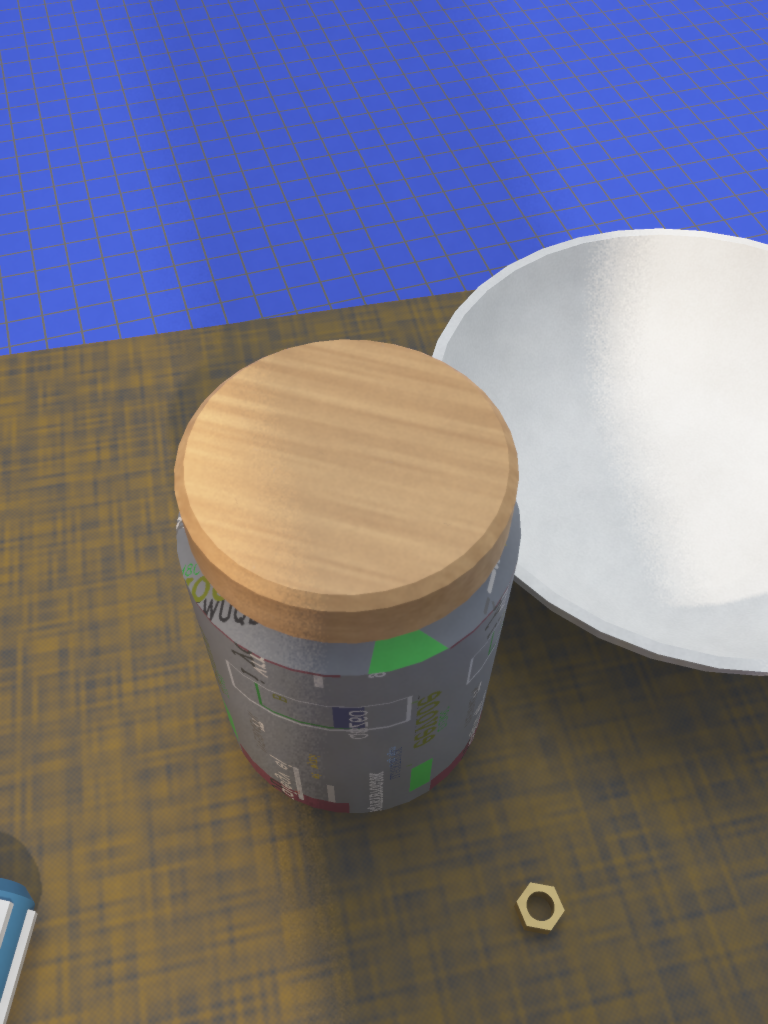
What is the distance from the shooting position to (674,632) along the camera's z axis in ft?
0.821

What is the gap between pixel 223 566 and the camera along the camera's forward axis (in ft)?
0.506

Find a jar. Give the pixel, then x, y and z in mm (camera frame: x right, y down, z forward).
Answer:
[349, 564], at (-6, 9, 153)

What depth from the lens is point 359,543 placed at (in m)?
0.155

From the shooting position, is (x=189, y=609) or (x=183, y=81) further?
(x=183, y=81)

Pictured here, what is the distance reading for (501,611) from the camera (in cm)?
18.1

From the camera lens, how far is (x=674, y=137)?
402mm

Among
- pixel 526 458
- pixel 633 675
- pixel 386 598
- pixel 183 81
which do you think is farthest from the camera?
pixel 183 81

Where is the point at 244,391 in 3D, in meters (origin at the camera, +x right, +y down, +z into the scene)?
(-0.026, -0.023, 0.175)

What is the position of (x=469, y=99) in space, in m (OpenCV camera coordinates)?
(0.038, -0.185, 0.418)

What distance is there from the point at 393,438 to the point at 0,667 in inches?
5.81

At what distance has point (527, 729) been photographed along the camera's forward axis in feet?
0.805

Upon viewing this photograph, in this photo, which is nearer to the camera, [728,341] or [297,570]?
[297,570]

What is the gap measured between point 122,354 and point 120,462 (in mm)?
48

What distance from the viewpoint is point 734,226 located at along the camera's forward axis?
1.207ft

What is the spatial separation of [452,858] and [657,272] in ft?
0.627

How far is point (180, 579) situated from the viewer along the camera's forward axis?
271 mm

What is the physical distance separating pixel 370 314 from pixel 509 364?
0.068 metres
